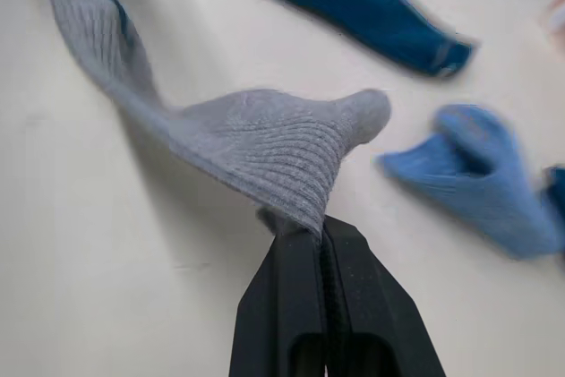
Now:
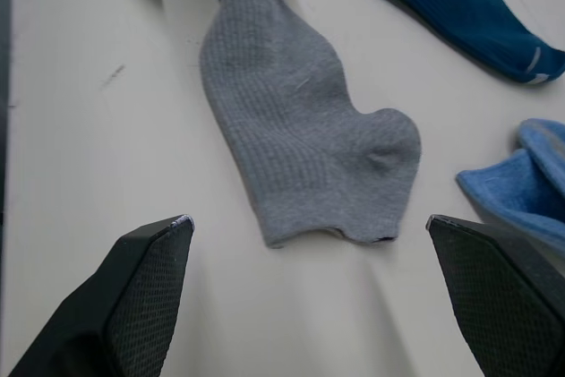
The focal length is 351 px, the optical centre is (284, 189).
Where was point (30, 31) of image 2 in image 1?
out of view
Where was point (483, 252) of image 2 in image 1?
on the gripper
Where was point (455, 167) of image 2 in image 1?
[378, 155]
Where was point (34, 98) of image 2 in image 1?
out of view
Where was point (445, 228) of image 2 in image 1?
on the gripper
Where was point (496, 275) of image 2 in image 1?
on the gripper
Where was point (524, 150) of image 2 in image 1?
[434, 132]
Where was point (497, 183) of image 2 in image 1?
[414, 163]
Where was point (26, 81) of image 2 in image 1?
out of view
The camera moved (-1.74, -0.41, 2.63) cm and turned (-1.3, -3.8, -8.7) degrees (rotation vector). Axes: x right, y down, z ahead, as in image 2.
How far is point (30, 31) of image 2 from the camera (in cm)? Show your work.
Match in image 1: out of view, so can't triangulate
Depth: about 16.3 cm
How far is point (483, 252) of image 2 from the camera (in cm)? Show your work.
Match in image 1: it moves with the camera, so can't triangulate
Depth: about 7.5 cm
